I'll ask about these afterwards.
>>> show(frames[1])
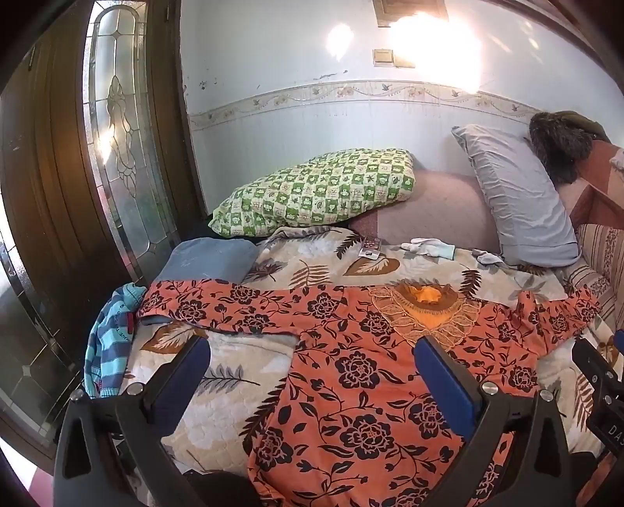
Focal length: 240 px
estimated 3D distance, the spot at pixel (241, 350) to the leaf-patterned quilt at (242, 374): 57 millimetres.
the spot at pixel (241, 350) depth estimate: 424 millimetres.
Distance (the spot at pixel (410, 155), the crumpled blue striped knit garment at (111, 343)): 1174 millimetres.
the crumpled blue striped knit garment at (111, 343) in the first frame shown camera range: 370 millimetres.
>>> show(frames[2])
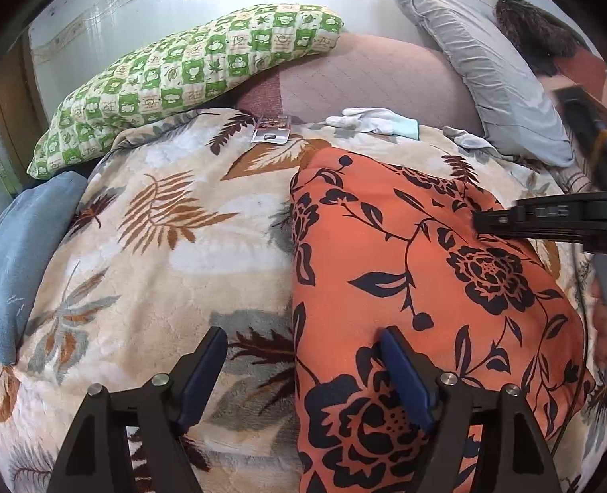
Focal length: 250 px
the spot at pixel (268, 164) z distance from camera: 314 millimetres.
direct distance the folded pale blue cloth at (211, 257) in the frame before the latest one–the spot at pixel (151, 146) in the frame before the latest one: 740 millimetres.
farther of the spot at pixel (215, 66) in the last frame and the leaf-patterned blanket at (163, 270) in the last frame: The spot at pixel (215, 66) in the last frame.
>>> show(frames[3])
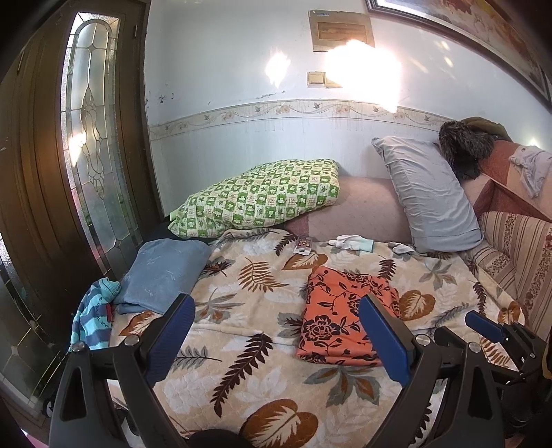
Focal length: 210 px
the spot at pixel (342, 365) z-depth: 367 millimetres.
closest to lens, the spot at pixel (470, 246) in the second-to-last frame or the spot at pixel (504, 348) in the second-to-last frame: The spot at pixel (504, 348) in the second-to-last frame.
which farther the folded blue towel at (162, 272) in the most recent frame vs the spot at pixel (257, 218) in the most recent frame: The spot at pixel (257, 218) in the most recent frame.
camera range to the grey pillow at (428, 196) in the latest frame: 649 millimetres.
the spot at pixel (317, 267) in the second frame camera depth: 132 millimetres.
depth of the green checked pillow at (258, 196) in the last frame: 767 millimetres.
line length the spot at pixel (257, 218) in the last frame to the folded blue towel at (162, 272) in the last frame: 380 millimetres.
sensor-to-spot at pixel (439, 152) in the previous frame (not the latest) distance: 359 millimetres.
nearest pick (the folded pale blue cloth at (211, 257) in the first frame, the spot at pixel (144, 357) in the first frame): The spot at pixel (144, 357) in the first frame.
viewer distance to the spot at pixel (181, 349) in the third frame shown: 400 millimetres.
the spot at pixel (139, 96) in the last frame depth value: 848 millimetres.
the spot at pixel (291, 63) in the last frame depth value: 794 millimetres.
